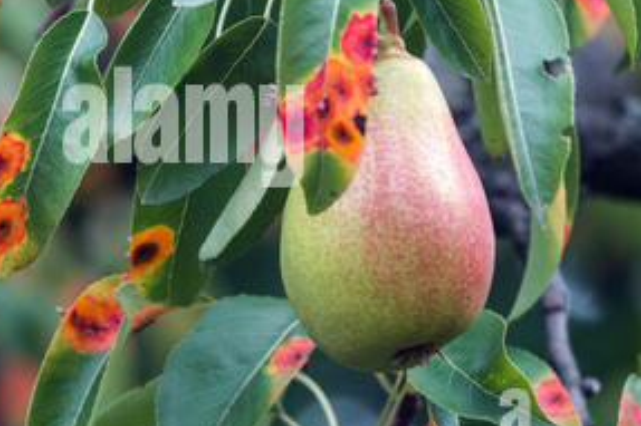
[request] how wide the pear at 394,233 is? Tell me briefly.
[reply] The real width of the pear at 394,233 is roughly 6.3 centimeters.
[request] what length is the pear at 394,233
Tell me briefly.
[reply] Tip to tip, the pear at 394,233 measures about 9.1 centimeters.
